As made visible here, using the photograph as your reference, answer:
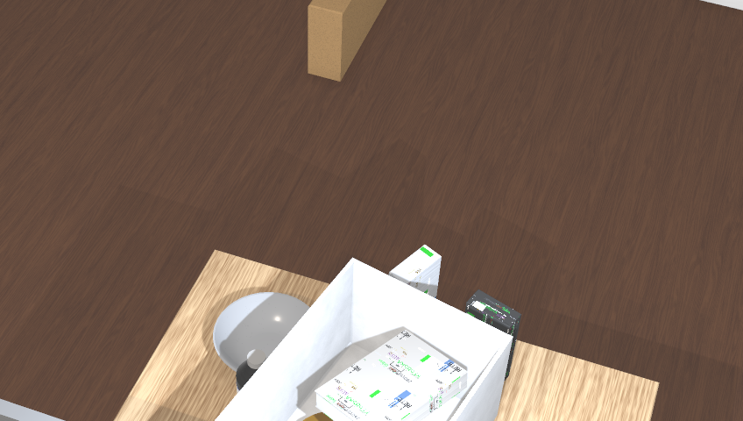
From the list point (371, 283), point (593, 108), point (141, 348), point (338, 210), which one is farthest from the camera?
point (593, 108)

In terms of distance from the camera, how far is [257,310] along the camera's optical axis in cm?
224.2

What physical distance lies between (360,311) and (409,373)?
0.210 metres

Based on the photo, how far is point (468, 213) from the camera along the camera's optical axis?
11.526ft

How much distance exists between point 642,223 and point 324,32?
3.587ft

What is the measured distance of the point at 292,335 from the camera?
196.4cm

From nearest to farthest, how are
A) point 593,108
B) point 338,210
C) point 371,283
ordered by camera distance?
point 371,283 → point 338,210 → point 593,108

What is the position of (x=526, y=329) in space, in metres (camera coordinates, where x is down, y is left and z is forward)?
(0.307, -0.400, 3.239)

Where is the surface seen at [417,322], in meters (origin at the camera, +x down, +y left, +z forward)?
(0.186, -0.077, 2.083)

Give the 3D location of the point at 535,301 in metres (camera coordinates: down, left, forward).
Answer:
(0.239, -0.434, 3.305)

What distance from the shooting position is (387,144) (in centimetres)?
369.3

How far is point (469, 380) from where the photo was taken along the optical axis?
2.106 m

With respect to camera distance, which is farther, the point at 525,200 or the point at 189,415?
the point at 525,200

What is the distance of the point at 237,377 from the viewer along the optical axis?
203.2cm

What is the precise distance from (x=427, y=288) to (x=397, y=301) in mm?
107

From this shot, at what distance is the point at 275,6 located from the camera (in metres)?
4.120

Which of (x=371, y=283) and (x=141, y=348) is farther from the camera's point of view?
(x=141, y=348)

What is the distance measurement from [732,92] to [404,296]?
87.07 inches

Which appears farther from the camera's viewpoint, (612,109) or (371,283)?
(612,109)

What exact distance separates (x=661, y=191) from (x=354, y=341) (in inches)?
65.24

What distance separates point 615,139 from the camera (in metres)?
3.750

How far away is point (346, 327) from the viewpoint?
2181mm

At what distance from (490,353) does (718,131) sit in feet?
6.620
